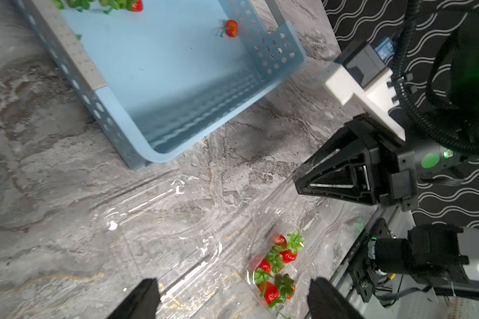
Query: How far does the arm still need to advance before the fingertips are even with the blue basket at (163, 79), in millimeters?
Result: 238 mm.
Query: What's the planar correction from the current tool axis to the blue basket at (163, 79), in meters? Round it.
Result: 0.09 m to the left, 0.05 m up.
